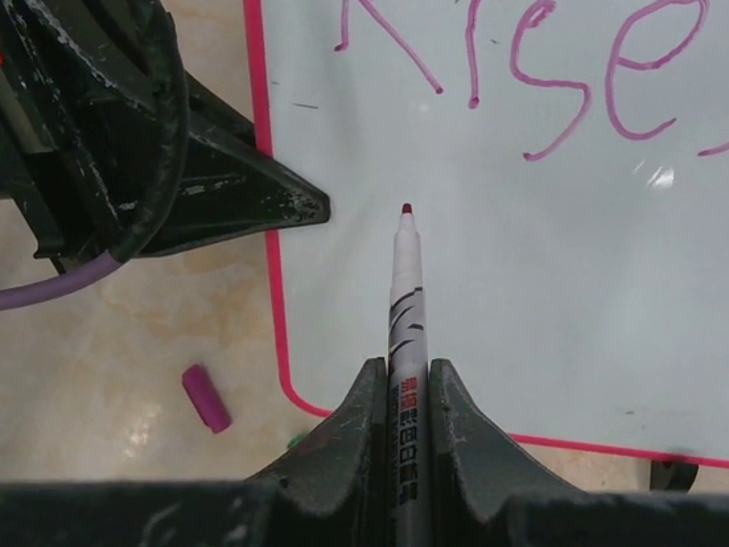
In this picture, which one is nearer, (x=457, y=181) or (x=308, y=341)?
(x=457, y=181)

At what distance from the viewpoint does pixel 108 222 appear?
224mm

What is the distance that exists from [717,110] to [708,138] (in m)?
0.010

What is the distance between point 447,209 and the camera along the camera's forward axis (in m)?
0.235

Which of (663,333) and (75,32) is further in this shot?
(663,333)

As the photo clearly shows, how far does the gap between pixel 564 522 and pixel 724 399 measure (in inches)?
11.63

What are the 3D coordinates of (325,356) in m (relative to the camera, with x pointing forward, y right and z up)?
(0.296, -0.019, -0.042)

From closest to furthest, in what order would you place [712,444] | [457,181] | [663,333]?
[457,181], [663,333], [712,444]

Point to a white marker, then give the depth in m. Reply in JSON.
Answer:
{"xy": [407, 288], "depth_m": 0.157}

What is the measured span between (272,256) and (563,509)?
0.785 feet

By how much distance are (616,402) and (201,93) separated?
0.793 feet

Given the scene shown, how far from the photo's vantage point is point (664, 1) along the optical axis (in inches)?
6.90

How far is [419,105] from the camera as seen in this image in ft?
0.694

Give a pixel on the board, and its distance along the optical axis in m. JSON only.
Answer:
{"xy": [688, 301], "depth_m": 0.238}

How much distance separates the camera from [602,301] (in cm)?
24.7

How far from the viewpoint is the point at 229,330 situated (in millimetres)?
360

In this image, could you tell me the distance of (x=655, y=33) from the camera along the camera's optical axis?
0.181 m

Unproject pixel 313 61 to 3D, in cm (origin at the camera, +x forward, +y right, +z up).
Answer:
(21.0, -1.8, 7.6)

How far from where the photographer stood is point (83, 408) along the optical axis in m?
0.359
